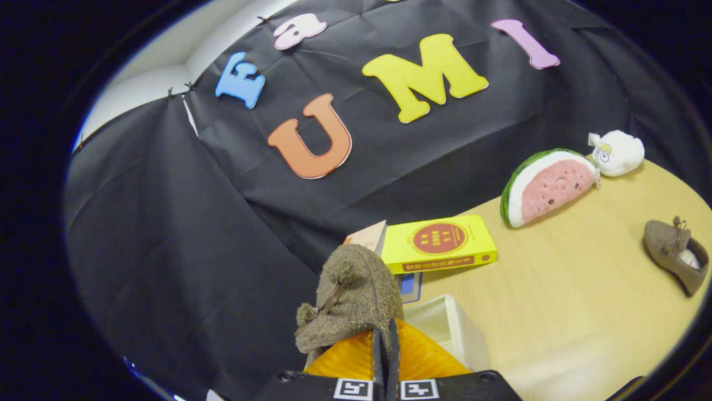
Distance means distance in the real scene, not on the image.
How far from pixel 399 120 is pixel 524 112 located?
1.518ft

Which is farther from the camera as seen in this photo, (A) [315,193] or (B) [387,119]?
(A) [315,193]

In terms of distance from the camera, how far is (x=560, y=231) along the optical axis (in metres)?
0.344

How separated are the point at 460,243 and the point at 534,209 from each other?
21.2 cm

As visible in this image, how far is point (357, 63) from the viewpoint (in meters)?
0.654

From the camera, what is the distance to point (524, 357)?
6.65 inches

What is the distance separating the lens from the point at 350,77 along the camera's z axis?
0.689 metres

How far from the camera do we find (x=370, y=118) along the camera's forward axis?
0.739m

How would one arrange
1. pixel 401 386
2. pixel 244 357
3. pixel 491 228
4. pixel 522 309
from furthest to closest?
pixel 244 357 → pixel 491 228 → pixel 522 309 → pixel 401 386

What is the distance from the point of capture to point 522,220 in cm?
42.3

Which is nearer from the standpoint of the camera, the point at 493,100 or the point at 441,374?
the point at 441,374

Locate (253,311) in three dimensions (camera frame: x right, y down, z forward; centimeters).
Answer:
(-46.3, 50.6, 75.0)

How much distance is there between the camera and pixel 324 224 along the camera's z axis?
92.4cm

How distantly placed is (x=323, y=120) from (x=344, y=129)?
94 millimetres

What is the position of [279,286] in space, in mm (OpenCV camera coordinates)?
(-356, 420, 870)

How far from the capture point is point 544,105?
51.3 centimetres

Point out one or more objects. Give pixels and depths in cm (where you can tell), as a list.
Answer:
- watermelon-slice plush [548,187]: 37.3 cm
- white storage box [446,322]
- yellow box [440,245]: 46.9 cm
- brown suede shoe [350,298]
- small carton [369,235]: 67.0 cm
- white plush [617,152]

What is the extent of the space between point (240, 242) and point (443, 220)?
2.646 ft
